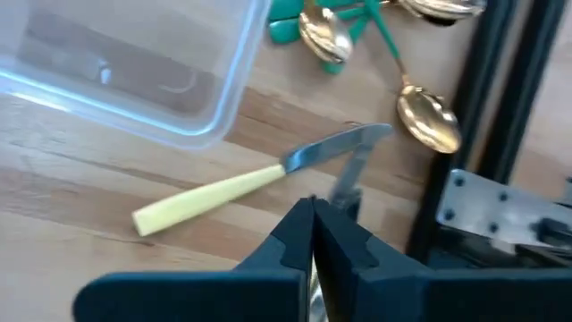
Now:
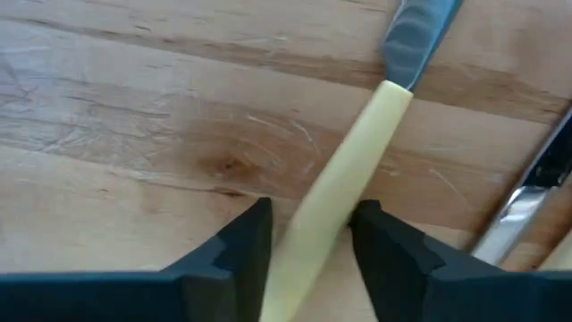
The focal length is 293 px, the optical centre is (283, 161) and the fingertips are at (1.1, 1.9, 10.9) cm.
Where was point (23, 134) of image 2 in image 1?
[28, 207]
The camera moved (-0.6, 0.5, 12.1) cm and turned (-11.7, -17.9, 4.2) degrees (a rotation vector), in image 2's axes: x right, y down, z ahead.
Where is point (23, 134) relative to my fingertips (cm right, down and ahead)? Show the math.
In image 1: (28, 207)
Lens distortion: small
Corrected for the turn = (28, 207) rotated by (11.7, 17.9, -4.2) degrees = (161, 156)
Disparity in x = 161 - 23 = 138 px
Pixels from centre = 161 - 283 = -122 px
Depth = (focal length * move right - pixels from centre * move ahead) / disparity = (293 * (-0.6) - (-122) * 12.1) / 138 = (-175.8 - (-1476.2)) / 138 = 1300.4 / 138 = 9.4 cm
Right of the camera = (x - centre x) * depth / focal length = (23 - 283) * 9.4 / 293 = -8.3 cm
Down from the camera = (y - centre y) * depth / focal length = (134 - 161) * 9.4 / 293 = -0.9 cm
Offset = (right, down, depth) - fingertips = (-8.3, -0.9, 9.4) - (1.1, 1.9, 10.9) = (-9.4, -2.8, -1.5) cm
Would the fingertips close on that exact spot? no
